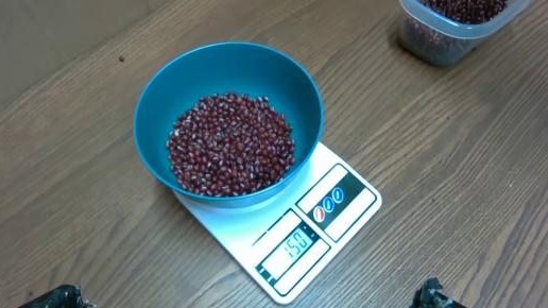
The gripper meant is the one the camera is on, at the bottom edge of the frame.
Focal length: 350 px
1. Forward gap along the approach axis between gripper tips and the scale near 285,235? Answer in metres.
around 0.21 metres
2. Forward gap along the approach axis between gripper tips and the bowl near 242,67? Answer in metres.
around 0.30 metres
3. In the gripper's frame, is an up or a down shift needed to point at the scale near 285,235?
down
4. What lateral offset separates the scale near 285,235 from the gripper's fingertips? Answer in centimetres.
right 3 centimetres
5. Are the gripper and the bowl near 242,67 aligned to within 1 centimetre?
no
